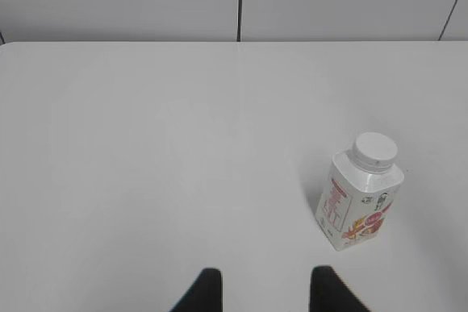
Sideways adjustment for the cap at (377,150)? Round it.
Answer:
right 10 cm
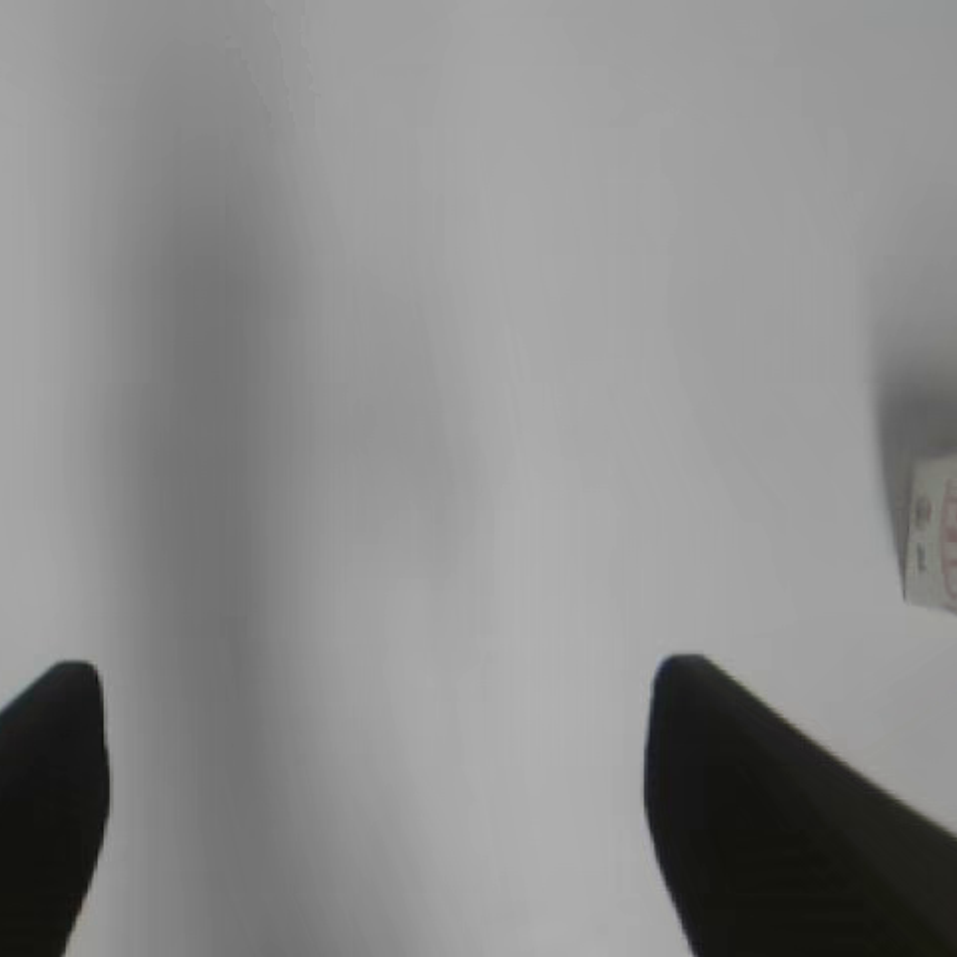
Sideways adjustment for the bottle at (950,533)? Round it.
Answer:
right 18 cm
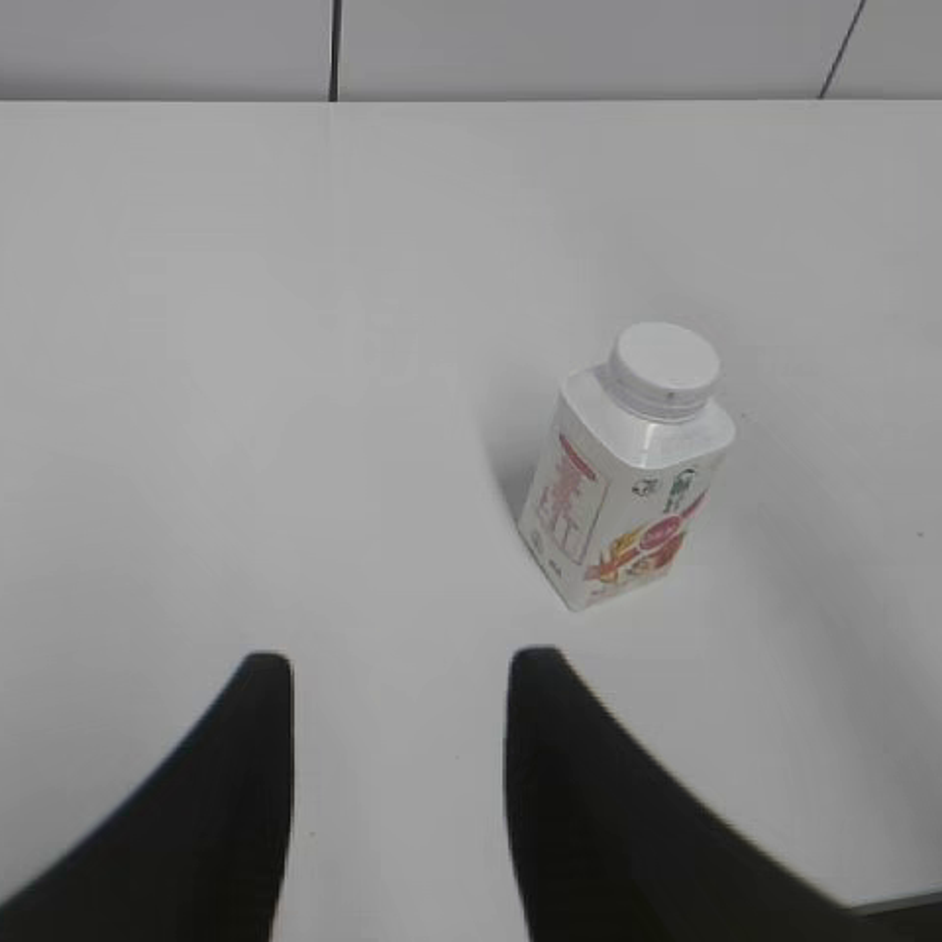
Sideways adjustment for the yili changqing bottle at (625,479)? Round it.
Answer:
right 9 cm
